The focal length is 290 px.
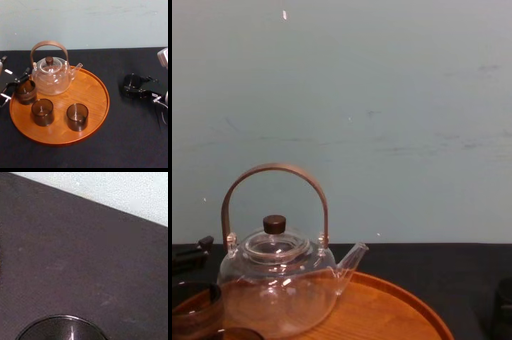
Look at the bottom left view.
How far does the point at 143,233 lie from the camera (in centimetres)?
35.6

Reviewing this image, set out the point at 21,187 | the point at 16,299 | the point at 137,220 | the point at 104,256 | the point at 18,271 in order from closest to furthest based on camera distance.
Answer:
the point at 16,299
the point at 18,271
the point at 104,256
the point at 137,220
the point at 21,187

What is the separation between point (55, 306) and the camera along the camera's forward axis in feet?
0.867

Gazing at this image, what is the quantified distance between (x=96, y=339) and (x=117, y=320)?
7.7 centimetres

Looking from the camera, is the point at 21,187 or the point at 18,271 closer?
the point at 18,271

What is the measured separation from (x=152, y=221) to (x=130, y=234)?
0.042m

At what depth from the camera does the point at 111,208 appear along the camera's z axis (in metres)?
0.392

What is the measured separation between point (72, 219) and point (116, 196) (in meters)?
0.066

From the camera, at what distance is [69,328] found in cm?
19.0

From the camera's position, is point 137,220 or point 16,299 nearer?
point 16,299

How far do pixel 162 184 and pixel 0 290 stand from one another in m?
0.218

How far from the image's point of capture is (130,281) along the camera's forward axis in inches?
11.69

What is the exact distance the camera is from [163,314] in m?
0.269

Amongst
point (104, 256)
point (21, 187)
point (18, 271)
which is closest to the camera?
point (18, 271)

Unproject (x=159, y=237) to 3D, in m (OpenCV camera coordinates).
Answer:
(0.088, -0.020, 0.352)

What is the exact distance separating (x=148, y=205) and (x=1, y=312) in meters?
0.224

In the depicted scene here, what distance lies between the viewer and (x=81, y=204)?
39.7cm

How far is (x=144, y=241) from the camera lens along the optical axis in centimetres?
34.6

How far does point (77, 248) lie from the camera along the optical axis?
327mm

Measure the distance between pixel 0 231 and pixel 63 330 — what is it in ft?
0.627

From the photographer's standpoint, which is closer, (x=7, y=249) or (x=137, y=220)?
(x=7, y=249)

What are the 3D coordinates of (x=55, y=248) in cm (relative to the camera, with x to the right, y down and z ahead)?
(-3.3, -0.8, 32.5)

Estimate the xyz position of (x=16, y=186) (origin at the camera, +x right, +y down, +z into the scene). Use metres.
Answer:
(-0.099, -0.102, 0.421)
